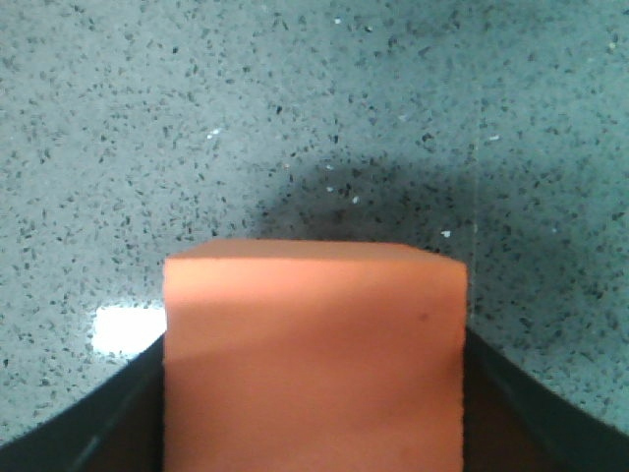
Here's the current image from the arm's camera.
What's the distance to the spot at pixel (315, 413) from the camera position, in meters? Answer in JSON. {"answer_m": 0.096}
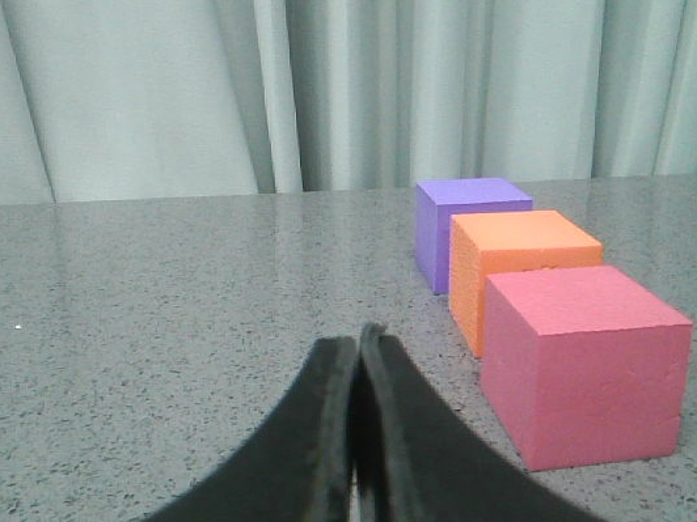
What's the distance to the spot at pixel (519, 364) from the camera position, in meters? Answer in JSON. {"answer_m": 0.252}
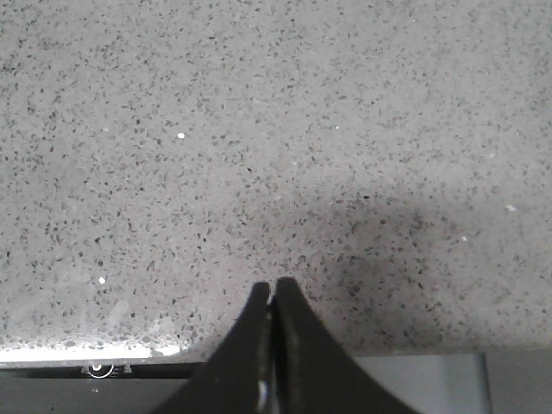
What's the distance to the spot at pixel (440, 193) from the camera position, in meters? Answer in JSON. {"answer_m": 0.217}
